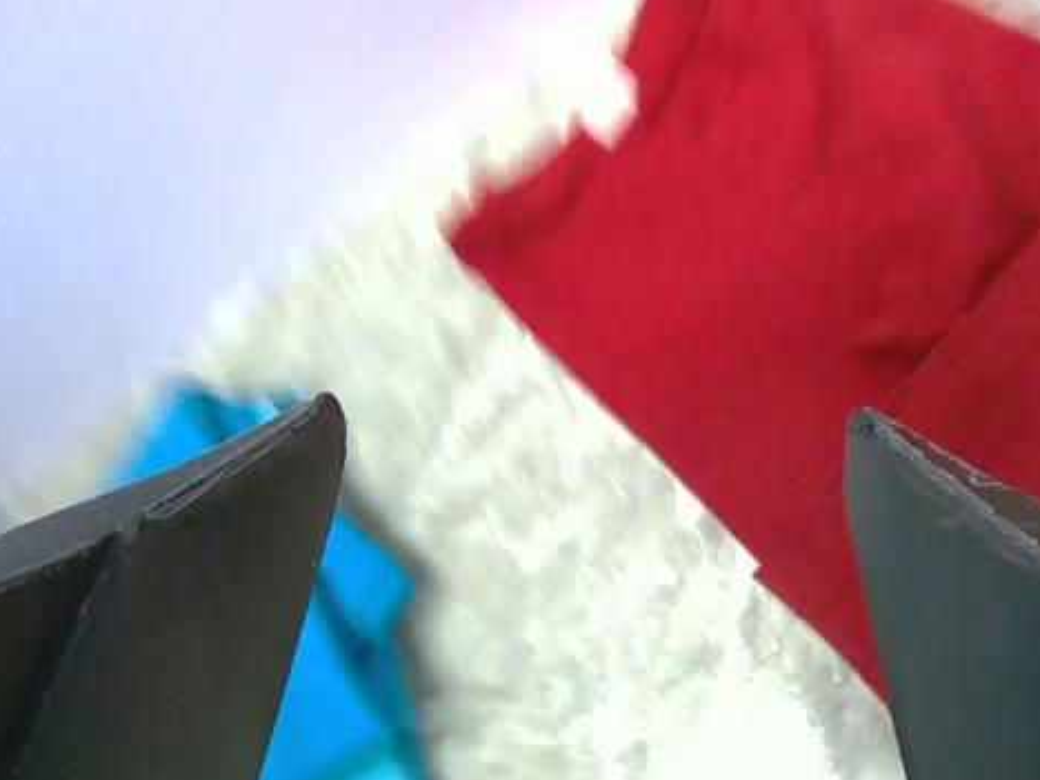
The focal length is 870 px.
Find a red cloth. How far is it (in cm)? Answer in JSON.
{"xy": [843, 150], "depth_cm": 37.4}
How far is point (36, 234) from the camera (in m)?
0.423
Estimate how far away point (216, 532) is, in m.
0.104
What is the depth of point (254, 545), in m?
0.114
